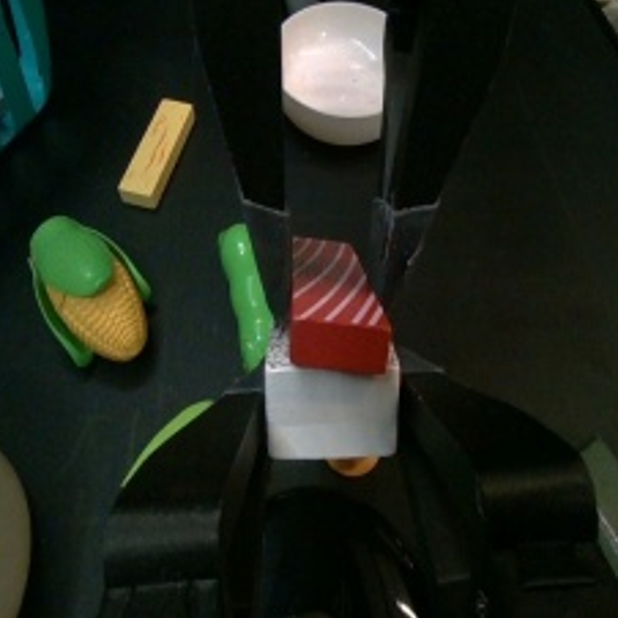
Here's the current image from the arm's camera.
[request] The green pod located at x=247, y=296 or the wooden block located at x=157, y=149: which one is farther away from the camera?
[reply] The wooden block.
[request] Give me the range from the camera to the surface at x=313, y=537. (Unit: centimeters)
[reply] 19.4 cm.
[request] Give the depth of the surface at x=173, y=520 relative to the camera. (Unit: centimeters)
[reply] 7.1 cm.
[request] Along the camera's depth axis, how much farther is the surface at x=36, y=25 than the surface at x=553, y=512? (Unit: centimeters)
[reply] 22.6 cm.
